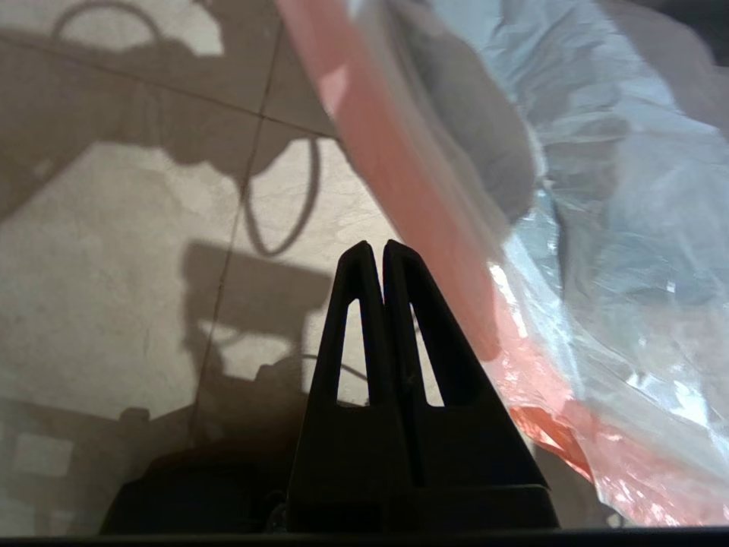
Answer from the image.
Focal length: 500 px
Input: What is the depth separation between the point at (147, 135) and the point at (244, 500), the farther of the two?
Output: 7.6 centimetres
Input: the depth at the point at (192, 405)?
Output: 57.1 centimetres
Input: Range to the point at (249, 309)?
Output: 51.7 centimetres
